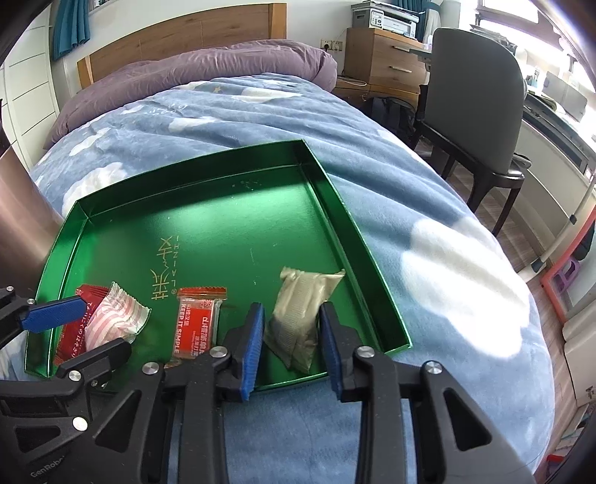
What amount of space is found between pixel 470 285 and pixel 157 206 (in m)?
0.31

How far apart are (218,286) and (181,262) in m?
0.05

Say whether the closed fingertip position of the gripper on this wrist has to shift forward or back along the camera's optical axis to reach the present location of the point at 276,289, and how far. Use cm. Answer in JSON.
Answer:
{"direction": "forward", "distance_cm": 2.5}

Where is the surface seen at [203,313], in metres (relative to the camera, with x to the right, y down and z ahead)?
(-0.053, 0.039, 0.127)

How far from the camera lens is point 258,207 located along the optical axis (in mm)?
207

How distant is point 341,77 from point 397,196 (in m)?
1.50

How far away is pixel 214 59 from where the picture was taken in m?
0.69

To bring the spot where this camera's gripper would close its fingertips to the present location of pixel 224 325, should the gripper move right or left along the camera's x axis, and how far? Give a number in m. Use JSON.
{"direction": "left", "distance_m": 0.044}

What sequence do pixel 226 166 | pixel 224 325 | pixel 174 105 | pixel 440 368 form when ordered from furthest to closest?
1. pixel 174 105
2. pixel 226 166
3. pixel 224 325
4. pixel 440 368

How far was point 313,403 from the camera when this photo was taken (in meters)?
0.11

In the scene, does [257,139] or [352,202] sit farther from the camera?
[257,139]

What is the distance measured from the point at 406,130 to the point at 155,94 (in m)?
1.34

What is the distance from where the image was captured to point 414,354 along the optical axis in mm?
118

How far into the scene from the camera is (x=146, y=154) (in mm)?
280

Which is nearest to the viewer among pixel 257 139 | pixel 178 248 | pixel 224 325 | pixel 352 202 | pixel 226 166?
pixel 224 325

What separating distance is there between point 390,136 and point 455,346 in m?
0.35

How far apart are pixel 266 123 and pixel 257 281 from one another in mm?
285

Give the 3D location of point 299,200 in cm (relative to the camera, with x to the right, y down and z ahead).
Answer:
(0.7, -4.5, 21.0)

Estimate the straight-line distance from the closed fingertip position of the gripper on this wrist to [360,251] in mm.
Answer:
58

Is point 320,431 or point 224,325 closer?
point 320,431

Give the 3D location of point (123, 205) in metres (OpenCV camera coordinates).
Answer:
(-0.202, -0.053, 0.219)

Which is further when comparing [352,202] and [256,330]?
[352,202]

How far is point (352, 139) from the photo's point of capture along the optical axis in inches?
11.60

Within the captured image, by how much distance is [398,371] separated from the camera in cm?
7.1

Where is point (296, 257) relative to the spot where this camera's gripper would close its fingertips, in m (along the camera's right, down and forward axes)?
(0.003, -0.031, 0.042)

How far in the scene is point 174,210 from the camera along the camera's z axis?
209 mm

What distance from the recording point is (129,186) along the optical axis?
207mm
